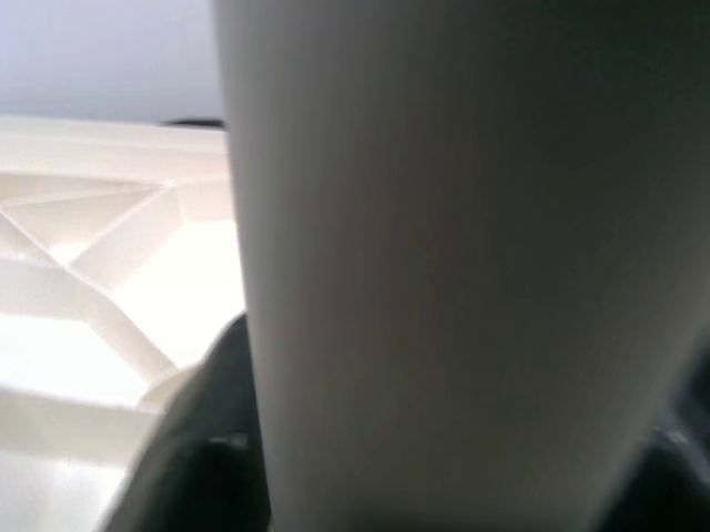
- the point at x=402, y=300 z distance from camera: 2.1 inches
- depth reading for the point at x=516, y=84: 1.6 inches
- the point at x=691, y=85 distance from viewpoint: 1.6 inches
- the point at x=306, y=114 camera depth: 1.9 inches
- the point at x=600, y=294 depth value: 2.0 inches
- direct distance the point at x=643, y=141–the point at x=402, y=300: 1.2 inches
- the point at x=643, y=141 depth from viewpoint: 1.7 inches
